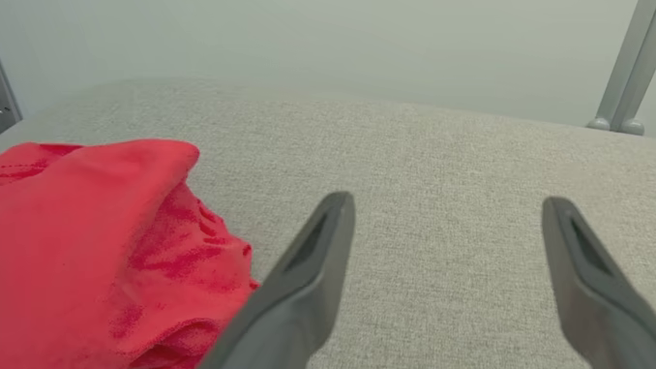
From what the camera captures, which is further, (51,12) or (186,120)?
(51,12)

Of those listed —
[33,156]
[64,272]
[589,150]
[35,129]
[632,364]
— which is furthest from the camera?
[35,129]

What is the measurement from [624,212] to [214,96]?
34.2 cm

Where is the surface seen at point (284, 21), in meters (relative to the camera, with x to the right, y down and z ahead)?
(-0.057, -0.226, 0.680)

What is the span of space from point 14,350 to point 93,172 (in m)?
0.076

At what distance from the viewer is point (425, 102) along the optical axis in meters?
0.707

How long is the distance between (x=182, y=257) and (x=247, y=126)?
194 millimetres

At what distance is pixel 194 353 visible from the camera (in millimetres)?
184

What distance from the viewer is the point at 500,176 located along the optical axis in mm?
323

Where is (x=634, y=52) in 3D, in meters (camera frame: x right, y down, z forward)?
(0.433, -0.191, 0.598)

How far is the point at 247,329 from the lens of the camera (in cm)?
7.3

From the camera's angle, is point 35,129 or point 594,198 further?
point 35,129

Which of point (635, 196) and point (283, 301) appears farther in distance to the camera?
point (635, 196)

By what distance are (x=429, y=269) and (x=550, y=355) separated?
76 millimetres

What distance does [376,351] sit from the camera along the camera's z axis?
0.217 metres

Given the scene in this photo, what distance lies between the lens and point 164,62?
2.481ft

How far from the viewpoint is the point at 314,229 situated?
3.67 inches

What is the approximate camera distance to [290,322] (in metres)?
0.075

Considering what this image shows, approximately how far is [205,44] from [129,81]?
0.265 m

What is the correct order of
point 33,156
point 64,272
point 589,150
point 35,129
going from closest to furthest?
point 64,272 → point 33,156 → point 589,150 → point 35,129

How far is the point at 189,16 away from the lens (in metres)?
0.703

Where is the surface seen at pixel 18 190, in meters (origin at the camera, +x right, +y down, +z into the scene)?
(-0.122, 0.002, 0.215)

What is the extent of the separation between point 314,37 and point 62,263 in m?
0.566
